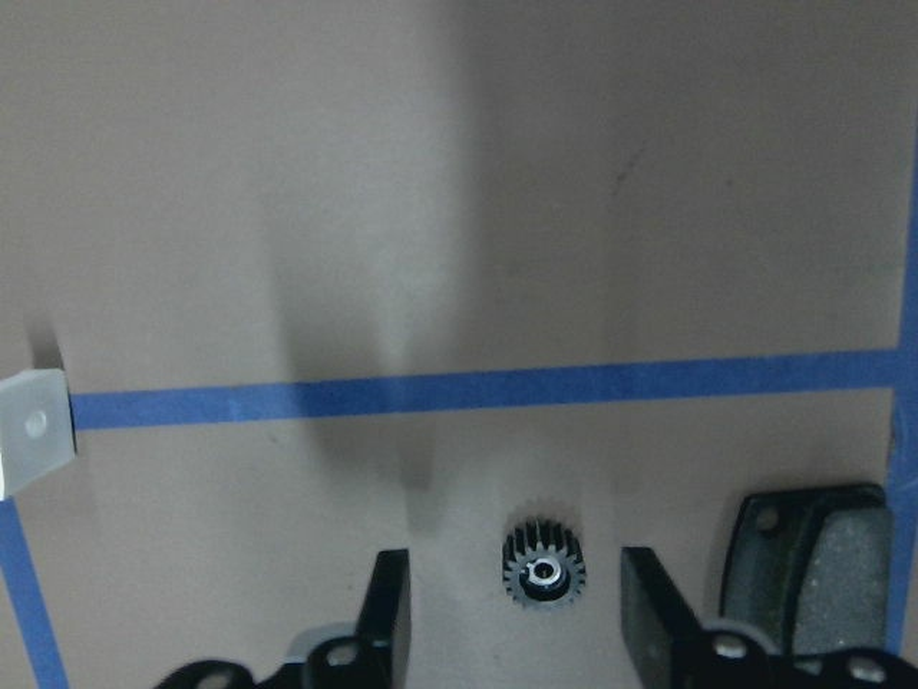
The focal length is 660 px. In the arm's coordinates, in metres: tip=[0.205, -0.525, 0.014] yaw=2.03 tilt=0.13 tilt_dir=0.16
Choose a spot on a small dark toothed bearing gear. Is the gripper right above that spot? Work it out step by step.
Small dark toothed bearing gear: at (542, 559)
Going straight down, the gripper lands at: (512, 557)
Gap right in the image ≈ 0.008 m
Gap up in the image ≈ -0.002 m
Image right, in the arm's axes = (cos(yaw), sin(yaw)) = (cos(2.03), sin(2.03)) = (-0.443, 0.896)
Image up, in the arm's axes = (-sin(yaw), cos(yaw)) = (-0.896, -0.443)
Move = gap right × image right + gap up × image up = 0.008 × (-0.443, 0.896) + (-0.002) × (-0.896, -0.443) = (-0.002, 0.008) m
Target = tip + move = (0.205, -0.525) + (-0.002, 0.008) = (0.203, -0.517) m
Length of the move = √((-0.002)² + 0.008²) = 0.008 m
Lined up (within 0.02 m)? 0.008 < 0.02, so yes
